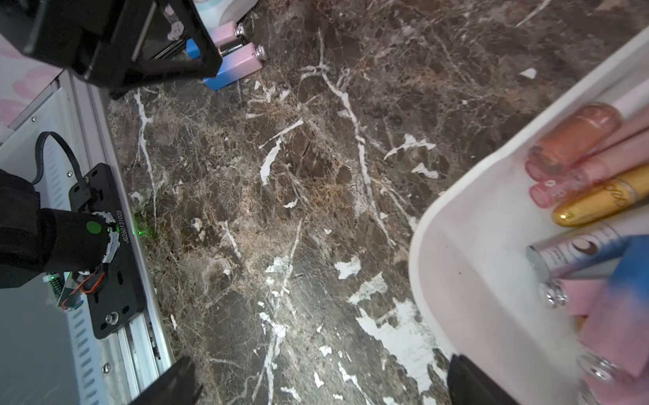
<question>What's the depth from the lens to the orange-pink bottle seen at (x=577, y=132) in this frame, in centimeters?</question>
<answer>16.8</answer>
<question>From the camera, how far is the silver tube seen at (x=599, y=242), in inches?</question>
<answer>6.6</answer>
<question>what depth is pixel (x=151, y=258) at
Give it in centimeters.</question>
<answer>30.5</answer>
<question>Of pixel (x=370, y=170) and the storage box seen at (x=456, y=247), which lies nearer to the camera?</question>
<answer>storage box seen at (x=456, y=247)</answer>
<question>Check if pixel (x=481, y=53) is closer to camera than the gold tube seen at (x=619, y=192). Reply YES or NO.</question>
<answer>NO</answer>
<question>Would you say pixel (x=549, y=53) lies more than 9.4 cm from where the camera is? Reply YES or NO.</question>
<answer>YES</answer>
